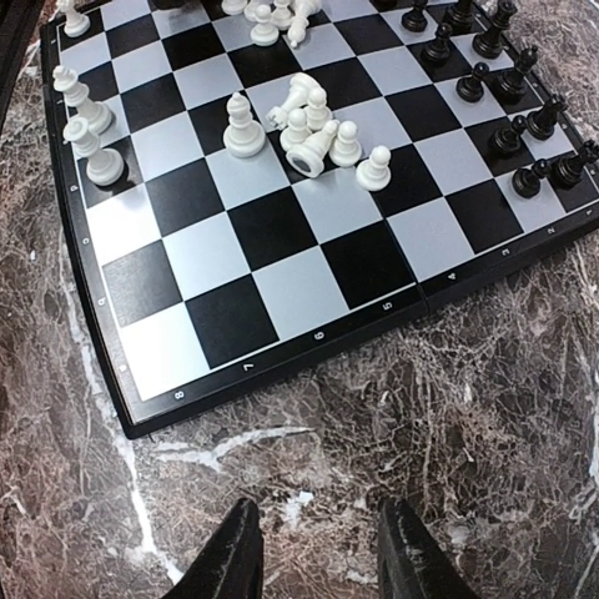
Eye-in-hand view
What forward distance along the gripper's pointing direction separates the fingertips from the board at (x=228, y=271)?
Answer: 10.6 centimeters
How far left or right of the fingertips is the board at (x=228, y=271)?
Answer: 3.9 centimeters left
Vertical misalignment, gripper frame, to the board at (x=228, y=271): how much and which way?
Answer: 2.1 centimeters up
